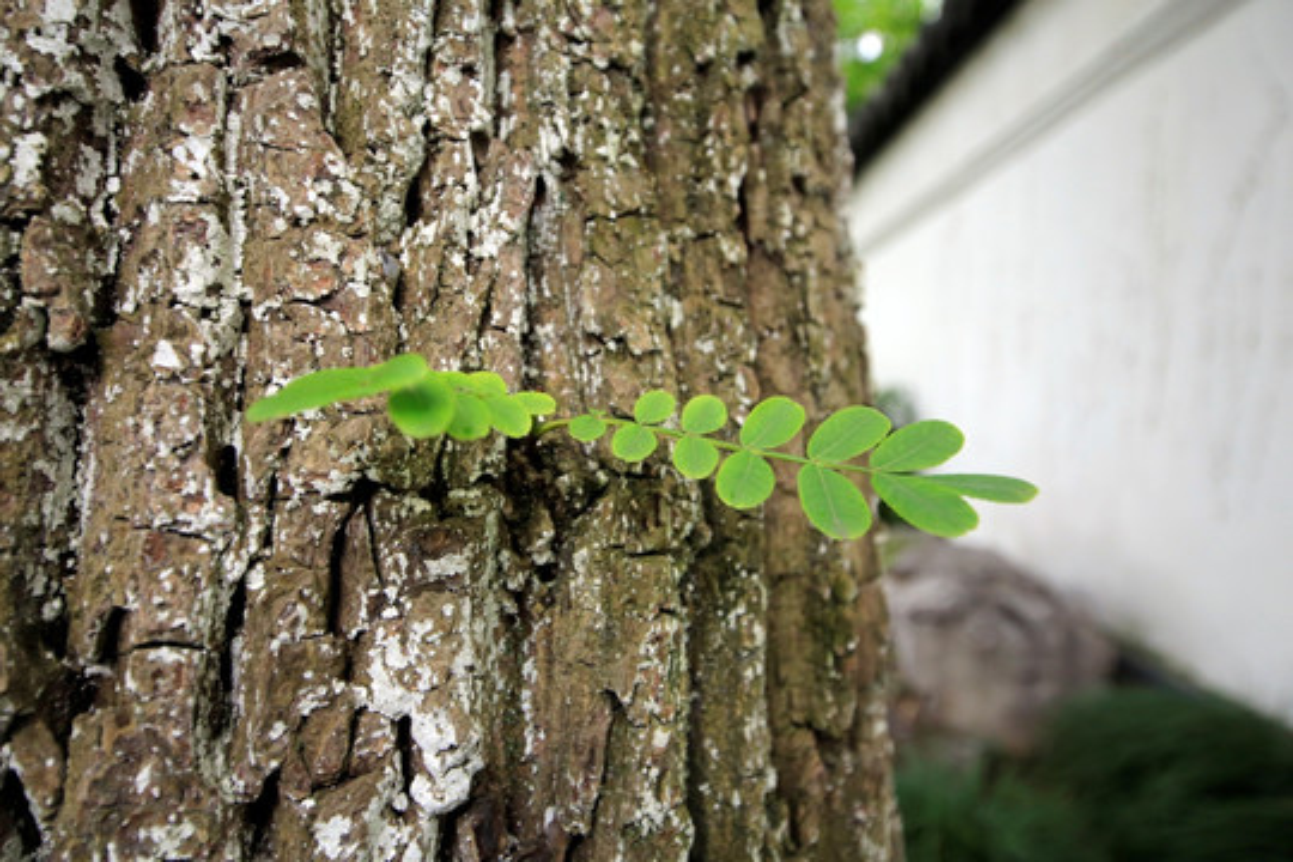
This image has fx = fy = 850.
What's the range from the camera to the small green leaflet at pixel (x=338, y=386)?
139 millimeters
